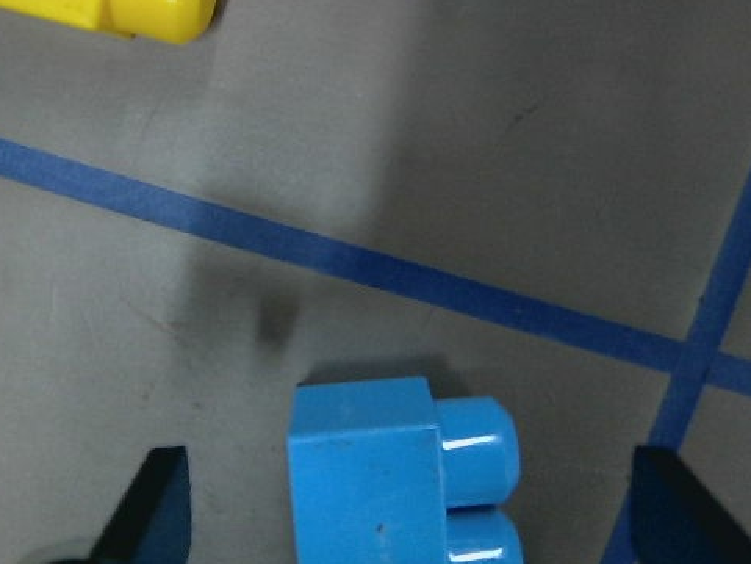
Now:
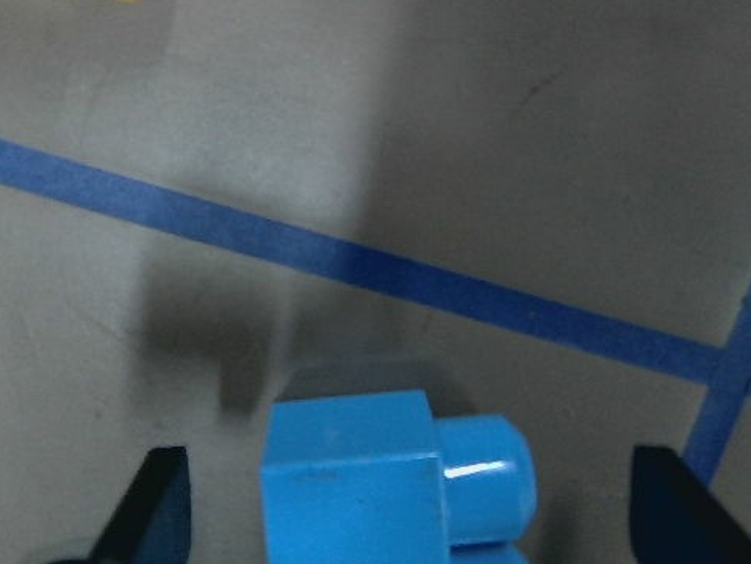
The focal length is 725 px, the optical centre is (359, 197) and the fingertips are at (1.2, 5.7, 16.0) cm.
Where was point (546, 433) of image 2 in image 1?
[531, 414]
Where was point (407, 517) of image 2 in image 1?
[410, 481]
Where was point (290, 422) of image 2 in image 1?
[311, 401]
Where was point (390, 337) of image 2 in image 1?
[397, 330]
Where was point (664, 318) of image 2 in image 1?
[632, 315]
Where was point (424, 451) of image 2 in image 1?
[425, 424]
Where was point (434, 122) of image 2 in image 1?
[434, 146]
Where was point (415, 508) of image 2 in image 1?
[417, 473]
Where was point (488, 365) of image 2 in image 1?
[481, 355]
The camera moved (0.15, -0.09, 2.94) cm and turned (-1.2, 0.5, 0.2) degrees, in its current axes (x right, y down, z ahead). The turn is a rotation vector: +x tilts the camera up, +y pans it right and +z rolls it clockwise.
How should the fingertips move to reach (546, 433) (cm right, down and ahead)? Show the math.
Match in image 1: (531, 414)
Lens distortion: small
With the camera's turn undone = (531, 414) rotated by (1.2, -0.5, -0.2) degrees = (524, 397)
Parallax in y = 397 - 433 = -36 px
Pixels from centre = 397 - 197 = 200 px
Depth = (focal length · move down - pixels from centre · move ahead) / parallax = (725 · (-0.09) - 200 · 2.94) / (-36) = (-65.25 - 588) / (-36) = -653.25 / (-36) = 18.1 cm
Right of the camera = (x - centre x) · depth / focal length = (546 - 359) · 18.1 / 725 = 4.7 cm
Down from the camera = (y - centre y) · depth / focal length = (433 - 197) · 18.1 / 725 = 5.9 cm
Offset = (right, down, depth) - fingertips = (4.7, 5.9, 18.1) - (1.2, 5.7, 16.0) = (3.5, 0.2, 2.1) cm
Between the fingers? no
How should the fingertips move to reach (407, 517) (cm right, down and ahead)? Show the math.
Match in image 1: (410, 481)
Lens distortion: small
With the camera's turn undone = (410, 481) rotated by (1.2, -0.5, -0.2) degrees = (404, 463)
Parallax in y = 463 - 517 = -54 px
Pixels from centre = 463 - 197 = 266 px
Depth = (focal length · move down - pixels from centre · move ahead) / parallax = (725 · (-0.09) - 266 · 2.94) / (-54) = (-65.25 - 782.04) / (-54) = -847.29 / (-54) = 15.7 cm
Right of the camera = (x - centre x) · depth / focal length = (407 - 359) · 15.7 / 725 = 1.0 cm
Down from the camera = (y - centre y) · depth / focal length = (517 - 197) · 15.7 / 725 = 6.9 cm
Offset = (right, down, depth) - fingertips = (1.0, 6.9, 15.7) - (1.2, 5.7, 16.0) = (-0.2, 1.2, -0.3) cm
Between the fingers? maybe
